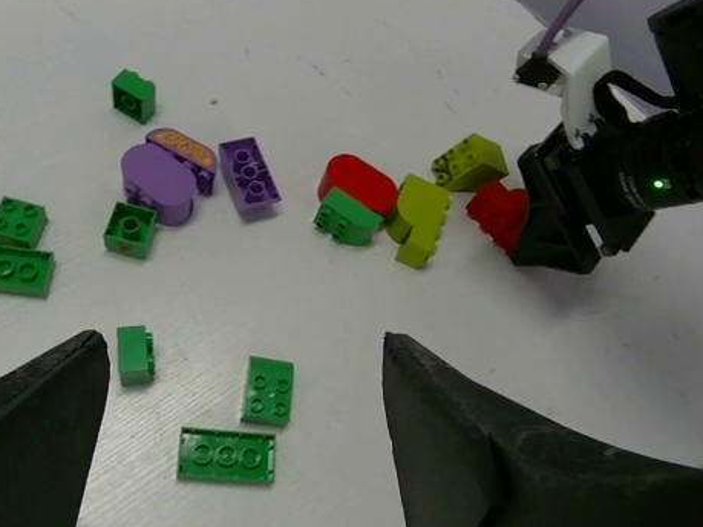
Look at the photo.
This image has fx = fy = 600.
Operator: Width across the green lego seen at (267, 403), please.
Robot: approx. 3.3cm
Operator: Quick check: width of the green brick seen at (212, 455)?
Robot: approx. 3.3cm
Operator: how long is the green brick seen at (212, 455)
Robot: approx. 6.3cm
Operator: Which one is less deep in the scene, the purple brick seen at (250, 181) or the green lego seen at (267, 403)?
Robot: the green lego
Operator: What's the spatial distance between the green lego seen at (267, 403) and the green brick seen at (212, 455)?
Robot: approx. 5.0cm
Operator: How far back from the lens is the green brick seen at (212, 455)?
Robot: approx. 39.7cm
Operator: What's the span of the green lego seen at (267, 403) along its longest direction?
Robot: approx. 4.6cm
